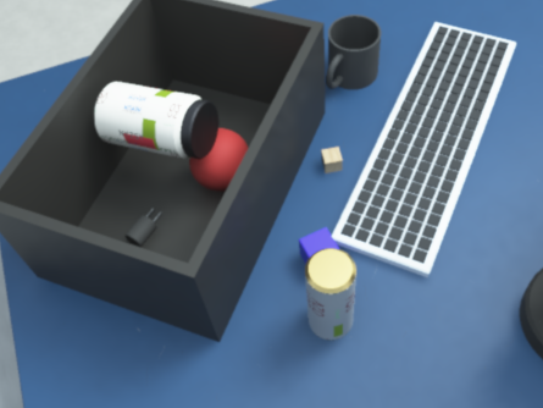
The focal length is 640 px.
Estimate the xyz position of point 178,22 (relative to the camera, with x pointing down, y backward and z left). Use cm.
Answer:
(-25.2, -89.4, 12.9)

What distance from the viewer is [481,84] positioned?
0.933m

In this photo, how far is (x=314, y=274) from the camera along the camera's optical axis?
0.655 meters

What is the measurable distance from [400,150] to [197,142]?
28.8 centimetres

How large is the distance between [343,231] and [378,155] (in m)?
0.131

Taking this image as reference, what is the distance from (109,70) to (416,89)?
0.436 m

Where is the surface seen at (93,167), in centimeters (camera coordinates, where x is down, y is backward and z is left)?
(-4.8, -86.3, 23.8)

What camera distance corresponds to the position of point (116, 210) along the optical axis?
878mm

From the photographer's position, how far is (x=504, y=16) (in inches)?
40.67

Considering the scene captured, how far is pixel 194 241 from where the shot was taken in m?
0.842

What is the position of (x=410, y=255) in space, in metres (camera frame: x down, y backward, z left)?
(0.065, -0.792, -0.173)

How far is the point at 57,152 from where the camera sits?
2.561 ft

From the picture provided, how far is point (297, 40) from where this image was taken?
83.5cm

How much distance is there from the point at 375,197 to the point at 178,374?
333 millimetres

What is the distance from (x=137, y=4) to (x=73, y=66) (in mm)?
241

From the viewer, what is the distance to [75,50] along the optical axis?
207.8cm

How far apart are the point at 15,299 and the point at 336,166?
1.482 feet

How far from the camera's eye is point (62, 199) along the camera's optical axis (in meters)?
0.818
